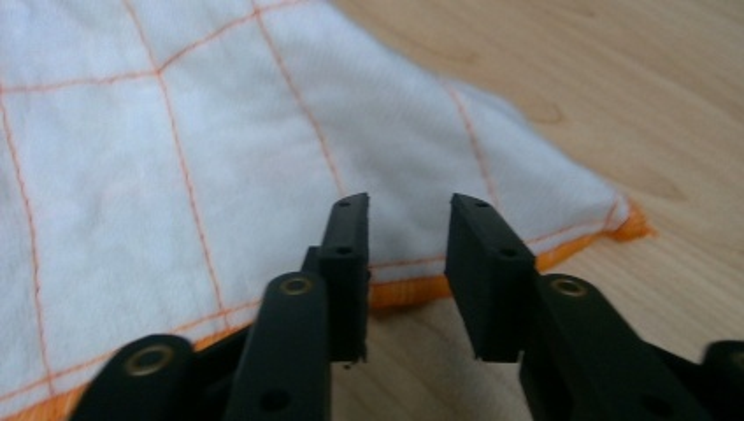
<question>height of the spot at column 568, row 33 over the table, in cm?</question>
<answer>0.0 cm</answer>
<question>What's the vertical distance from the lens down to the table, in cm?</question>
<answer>11.8 cm</answer>
